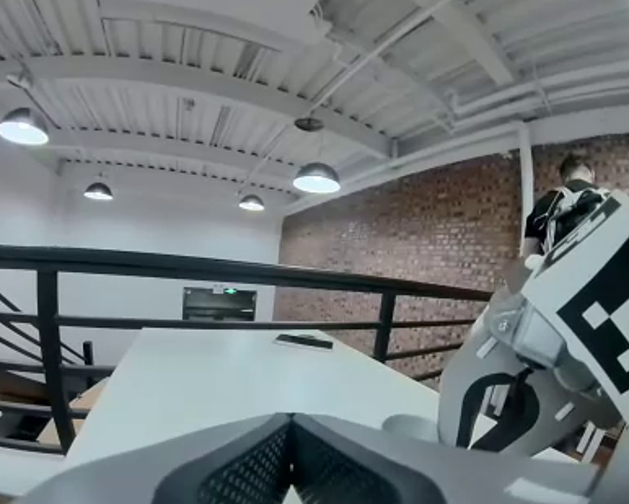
Operator: Need the farther of pixel (479, 255) and pixel (217, 199) from the camera. Reply in plain English.
Robot: Measured from the camera, the farther of pixel (479, 255) and pixel (217, 199) is pixel (217, 199).
Operator: How far is pixel (261, 227) from where the picture was taken? Roughly is fine. Reply in plain English.
Robot: Pixel (261, 227) lies at roughly 608 cm from the camera.
Operator: What's the distance to pixel (461, 222) from the camera position? Roughly is fine. Reply in plain English.
Robot: The distance from the camera to pixel (461, 222) is 255 cm.
Operator: Compute the depth of pixel (209, 193) in camera coordinates. Roughly is fine. Reply in plain English.
Robot: As far as I can tell, pixel (209, 193) is 540 cm from the camera.
Operator: Calculate the distance from pixel (479, 255) to pixel (261, 227). Roughly is fine. Reply in plain English.
Robot: From pixel (479, 255) to pixel (261, 227) it is 484 cm.
